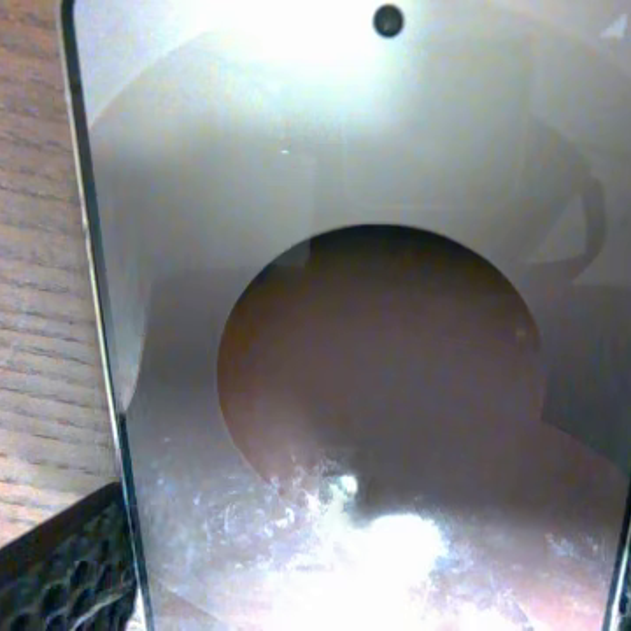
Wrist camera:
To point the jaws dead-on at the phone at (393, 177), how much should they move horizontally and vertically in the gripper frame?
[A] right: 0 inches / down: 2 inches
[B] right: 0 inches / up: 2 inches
B
